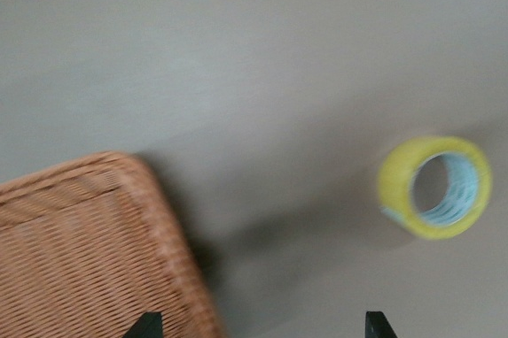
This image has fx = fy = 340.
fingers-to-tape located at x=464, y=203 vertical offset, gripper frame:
Up 2.8 cm.
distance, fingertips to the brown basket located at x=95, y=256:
26.3 cm.
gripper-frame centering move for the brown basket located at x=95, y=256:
Left 18.6 cm / down 2.2 cm.
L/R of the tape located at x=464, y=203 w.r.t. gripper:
Right.
